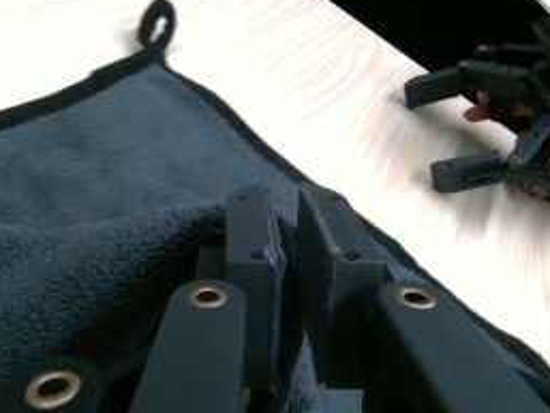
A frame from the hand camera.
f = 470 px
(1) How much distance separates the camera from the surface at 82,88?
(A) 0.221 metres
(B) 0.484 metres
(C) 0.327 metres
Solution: (A)
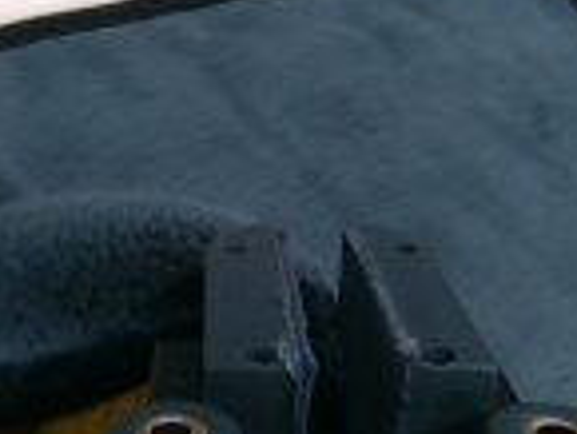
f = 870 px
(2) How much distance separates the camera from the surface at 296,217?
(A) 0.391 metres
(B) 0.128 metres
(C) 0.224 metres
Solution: (C)
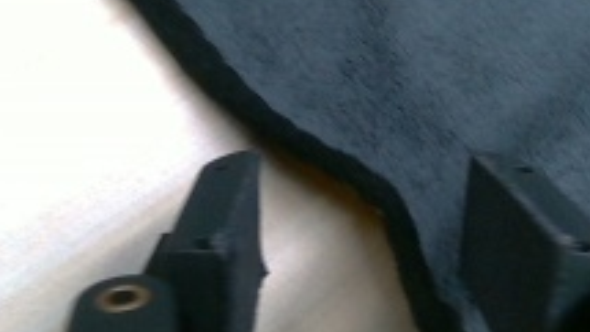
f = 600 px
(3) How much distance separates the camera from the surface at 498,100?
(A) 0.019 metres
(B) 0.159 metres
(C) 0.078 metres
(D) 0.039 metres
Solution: (B)
